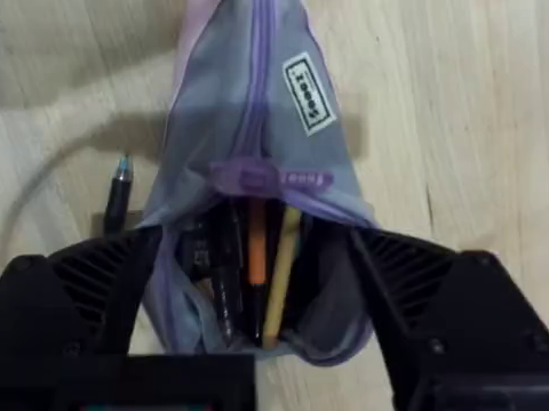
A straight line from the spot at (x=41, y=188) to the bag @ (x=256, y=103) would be fourteen centimetres long.
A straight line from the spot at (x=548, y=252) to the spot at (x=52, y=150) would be thirty-five centimetres long.
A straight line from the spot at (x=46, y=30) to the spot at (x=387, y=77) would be twenty-one centimetres long.
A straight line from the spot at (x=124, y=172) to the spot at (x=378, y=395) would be twenty-five centimetres long.
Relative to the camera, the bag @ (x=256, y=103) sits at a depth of twenty-one centimetres.
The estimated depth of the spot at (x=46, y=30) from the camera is twenty-three centimetres.
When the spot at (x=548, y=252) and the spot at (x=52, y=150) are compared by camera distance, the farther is the spot at (x=548, y=252).
